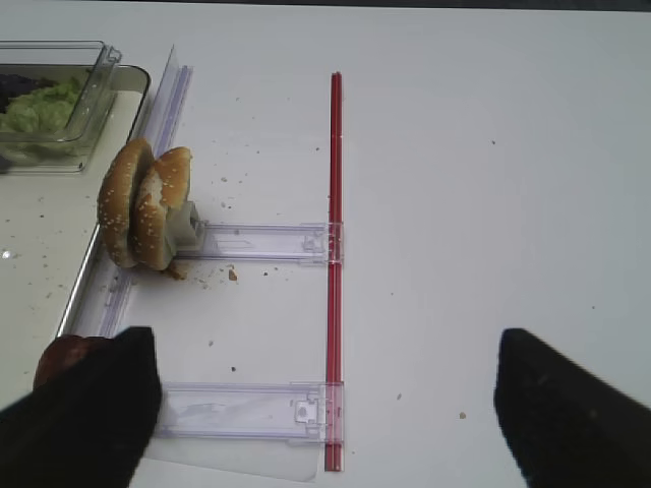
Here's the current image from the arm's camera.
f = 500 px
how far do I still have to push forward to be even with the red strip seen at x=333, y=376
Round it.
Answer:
Approx. 18 cm
